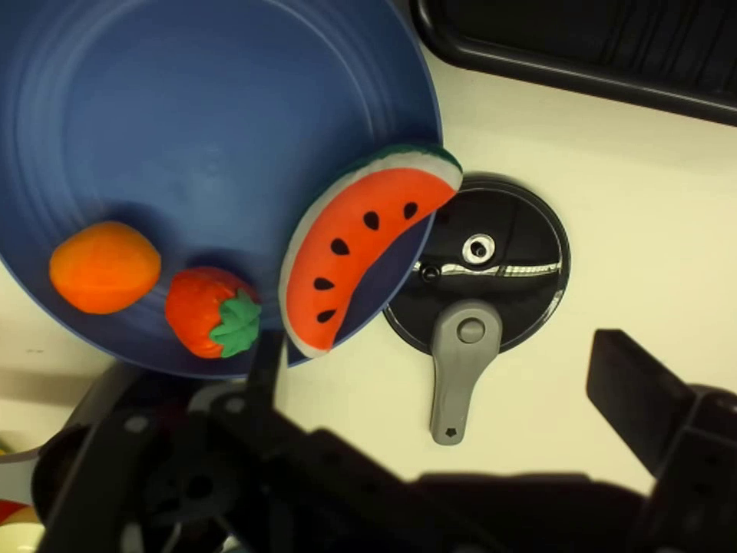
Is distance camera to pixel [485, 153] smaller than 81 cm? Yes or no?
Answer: Yes
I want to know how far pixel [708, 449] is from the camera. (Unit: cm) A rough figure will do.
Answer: 10
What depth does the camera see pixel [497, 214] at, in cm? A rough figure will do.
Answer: 35
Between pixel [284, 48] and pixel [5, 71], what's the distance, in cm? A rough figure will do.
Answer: 15
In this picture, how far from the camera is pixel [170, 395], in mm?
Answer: 329
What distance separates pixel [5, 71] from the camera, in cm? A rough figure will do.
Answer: 28
